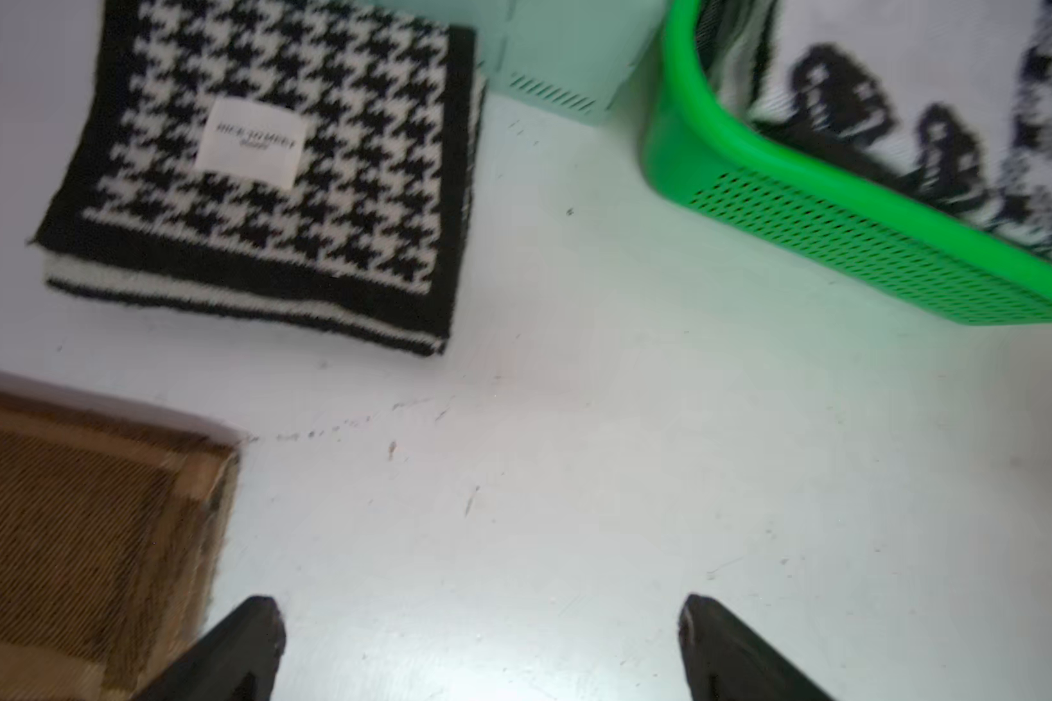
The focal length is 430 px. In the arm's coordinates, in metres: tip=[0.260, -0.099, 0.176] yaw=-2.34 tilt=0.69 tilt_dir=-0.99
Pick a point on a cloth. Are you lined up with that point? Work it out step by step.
Cloth: at (341, 252)
Spot straight below the gripper: (427, 528)
Offset right in the image ≈ -0.051 m
Offset up in the image ≈ 0.139 m
Image right, in the arm's axes = (cos(yaw), sin(yaw)) = (cos(-2.34), sin(-2.34)) = (-0.696, -0.718)
Image up, in the arm's axes = (-sin(yaw), cos(yaw)) = (0.718, -0.696)
Move = offset right × image right + offset up × image up = -0.051 × (-0.696, -0.718) + 0.139 × (0.718, -0.696) = (0.135, -0.060) m
Target = tip + move = (0.260, -0.099) + (0.135, -0.060) = (0.395, -0.159) m
Length of the move = √(0.135² + (-0.060)²) = 0.148 m
Lined up (within 0.02 m)? 0.148 ≥ 0.02, so no
